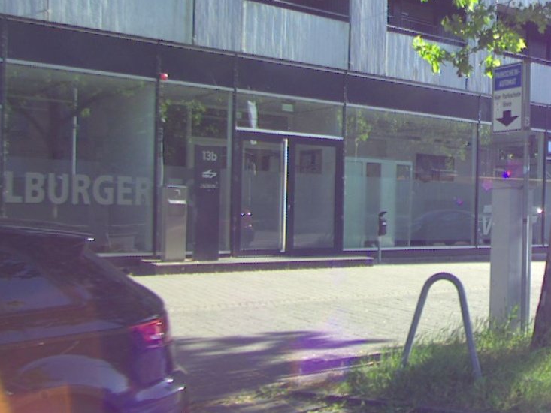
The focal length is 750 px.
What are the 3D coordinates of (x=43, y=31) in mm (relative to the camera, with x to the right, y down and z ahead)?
(-3609, -2698, 12954)

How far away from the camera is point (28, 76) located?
47.6 feet

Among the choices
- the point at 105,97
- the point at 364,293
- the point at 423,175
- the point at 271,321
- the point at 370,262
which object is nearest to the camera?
the point at 271,321

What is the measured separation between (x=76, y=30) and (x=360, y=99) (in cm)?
579

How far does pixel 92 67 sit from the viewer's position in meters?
13.3

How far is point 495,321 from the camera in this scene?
7788 mm

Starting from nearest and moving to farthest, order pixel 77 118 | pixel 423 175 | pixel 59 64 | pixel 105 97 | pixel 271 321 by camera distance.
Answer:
pixel 271 321 < pixel 59 64 < pixel 105 97 < pixel 77 118 < pixel 423 175

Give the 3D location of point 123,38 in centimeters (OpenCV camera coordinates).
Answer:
(-252, -278, 1360)

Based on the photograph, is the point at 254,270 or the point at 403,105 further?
the point at 403,105

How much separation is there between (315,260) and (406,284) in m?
2.53

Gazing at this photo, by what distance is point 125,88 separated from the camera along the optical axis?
15.2 meters

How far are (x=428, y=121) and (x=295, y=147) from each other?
498 cm

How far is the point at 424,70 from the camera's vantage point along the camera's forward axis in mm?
19537

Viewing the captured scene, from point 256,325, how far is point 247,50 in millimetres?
7343

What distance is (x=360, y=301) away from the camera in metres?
10.6

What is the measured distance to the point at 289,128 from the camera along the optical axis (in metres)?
17.6

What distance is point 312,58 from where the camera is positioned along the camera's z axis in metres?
17.9

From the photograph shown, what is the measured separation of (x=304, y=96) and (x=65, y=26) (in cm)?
456

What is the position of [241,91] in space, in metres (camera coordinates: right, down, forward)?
(-0.59, -2.16, 14.92)

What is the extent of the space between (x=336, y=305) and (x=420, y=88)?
8.07 m

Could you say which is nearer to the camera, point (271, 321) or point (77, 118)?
point (271, 321)

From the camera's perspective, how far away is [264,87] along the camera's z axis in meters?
14.9

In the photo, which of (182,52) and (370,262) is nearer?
(182,52)
